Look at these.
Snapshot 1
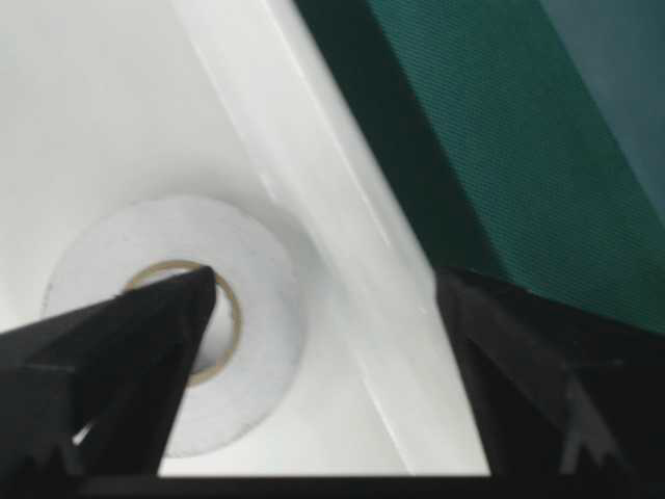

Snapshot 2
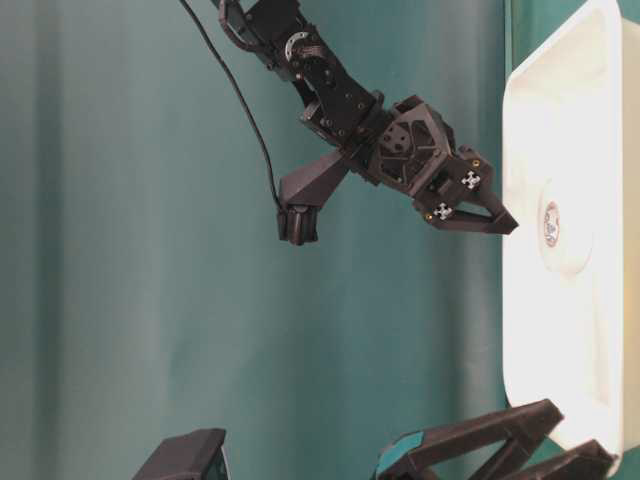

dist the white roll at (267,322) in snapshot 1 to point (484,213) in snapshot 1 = 8.5 cm
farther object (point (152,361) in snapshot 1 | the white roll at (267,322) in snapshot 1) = the white roll at (267,322) in snapshot 1
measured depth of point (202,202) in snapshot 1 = 20.1 cm
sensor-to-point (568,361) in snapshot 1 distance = 8.9 cm
